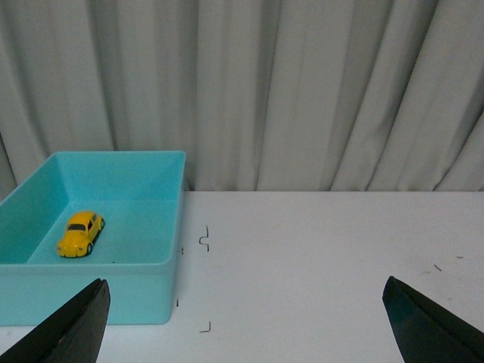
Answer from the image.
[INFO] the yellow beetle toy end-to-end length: 80 millimeters
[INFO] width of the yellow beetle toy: 46 millimeters
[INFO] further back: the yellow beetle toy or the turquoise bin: the yellow beetle toy
